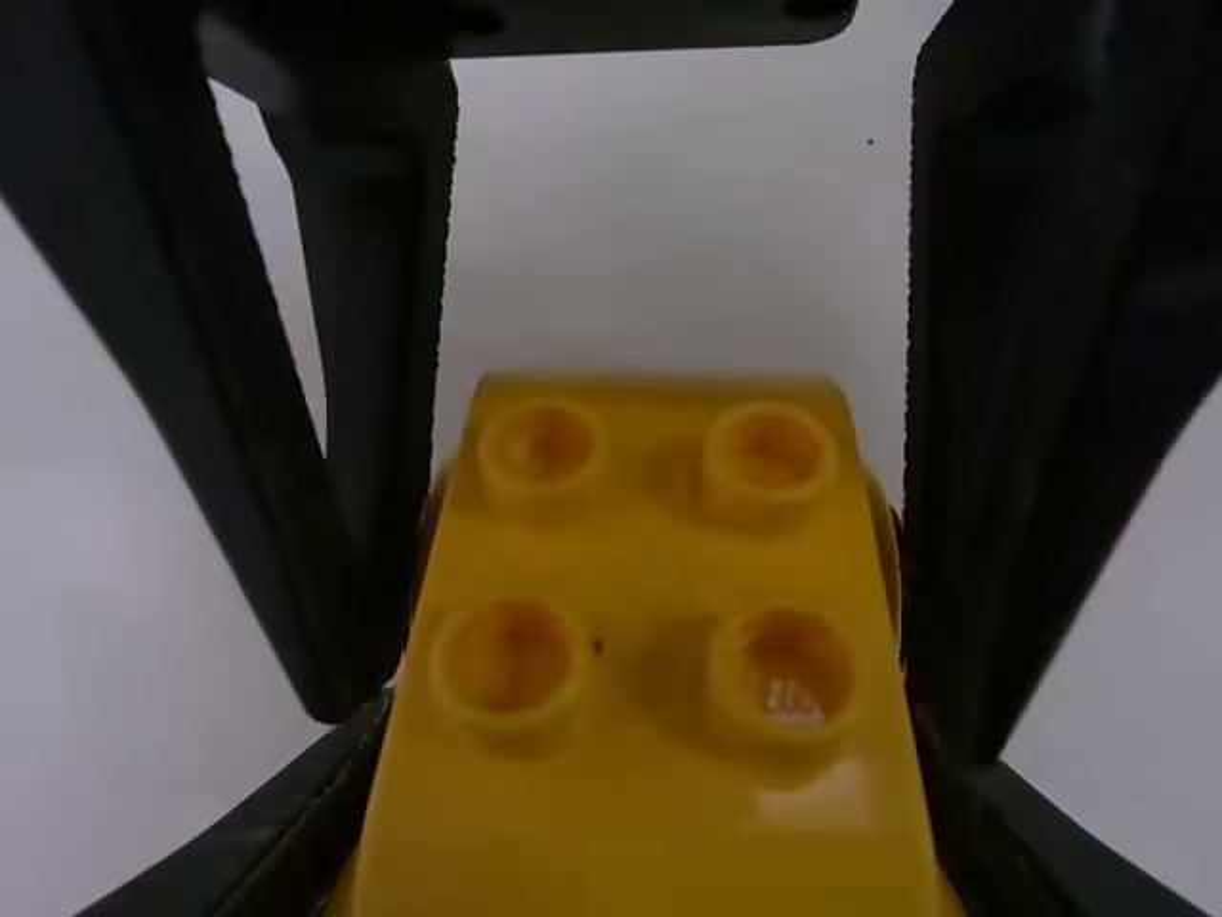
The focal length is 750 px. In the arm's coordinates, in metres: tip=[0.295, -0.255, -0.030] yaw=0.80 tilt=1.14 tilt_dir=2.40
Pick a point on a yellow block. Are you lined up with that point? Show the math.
Yellow block: pixel (640, 554)
Where the gripper would land if lowered vertically: (631, 736)
Error right in the picture: about 0.004 m
Error up in the picture: about -0.001 m
Picture right, in the arm's axes = (cos(yaw), sin(yaw)) = (cos(0.80), sin(0.80)) = (0.697, 0.717)
Picture up, in the arm's axes = (-sin(yaw), cos(yaw)) = (-0.717, 0.697)
Move = error right * picture right + error up * picture up = 0.004 * (0.697, 0.717) + (-0.001) * (-0.717, 0.697) = (0.004, 0.002) m
Target = tip + move = (0.295, -0.255) + (0.004, 0.002) = (0.299, -0.253) m
Length of the move = sqrt(0.004^2 + 0.002^2) = 0.004 m
Lined up (within 0.02 m)? 0.004 < 0.02, so yes
